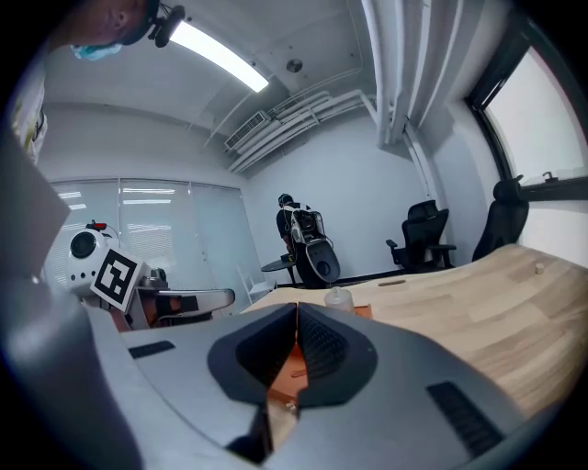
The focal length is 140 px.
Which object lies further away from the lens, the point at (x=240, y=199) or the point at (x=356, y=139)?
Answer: the point at (x=240, y=199)
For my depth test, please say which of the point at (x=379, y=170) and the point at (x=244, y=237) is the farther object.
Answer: the point at (x=244, y=237)
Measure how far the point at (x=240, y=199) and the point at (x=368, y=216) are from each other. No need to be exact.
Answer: approx. 2.4 meters
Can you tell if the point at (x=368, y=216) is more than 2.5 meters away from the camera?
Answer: no
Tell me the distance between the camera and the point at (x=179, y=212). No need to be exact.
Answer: approx. 1.7 meters
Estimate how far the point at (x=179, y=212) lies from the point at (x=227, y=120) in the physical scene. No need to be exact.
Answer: approx. 1.8 meters
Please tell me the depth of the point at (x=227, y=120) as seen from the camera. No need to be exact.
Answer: approx. 1.9 meters
